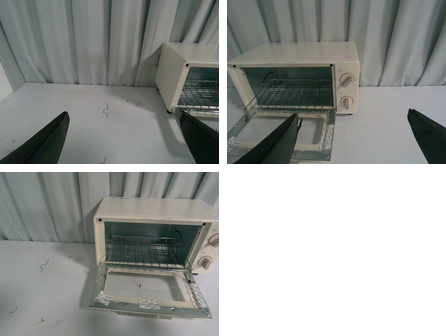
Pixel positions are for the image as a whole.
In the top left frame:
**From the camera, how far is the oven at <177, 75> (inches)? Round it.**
15

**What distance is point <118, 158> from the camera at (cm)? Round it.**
34

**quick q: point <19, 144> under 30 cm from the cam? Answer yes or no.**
No.

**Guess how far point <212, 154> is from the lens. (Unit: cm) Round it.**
7

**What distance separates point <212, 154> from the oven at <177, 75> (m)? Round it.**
0.35

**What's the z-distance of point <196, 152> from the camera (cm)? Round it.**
8

